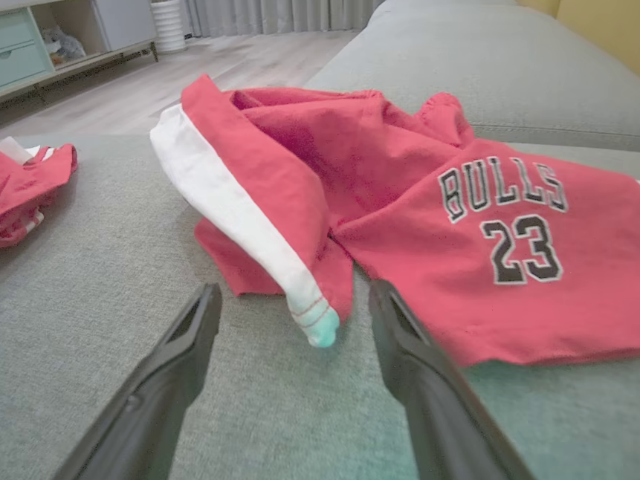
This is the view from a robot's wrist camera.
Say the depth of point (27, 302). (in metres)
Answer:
0.182
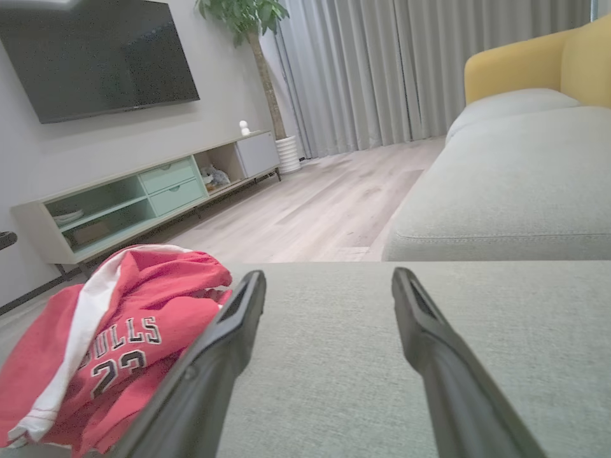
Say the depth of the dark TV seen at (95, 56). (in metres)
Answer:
2.059
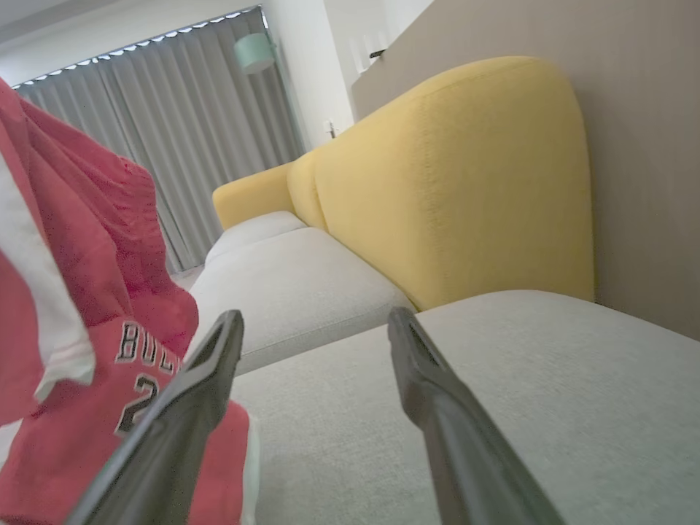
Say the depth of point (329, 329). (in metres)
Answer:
0.631
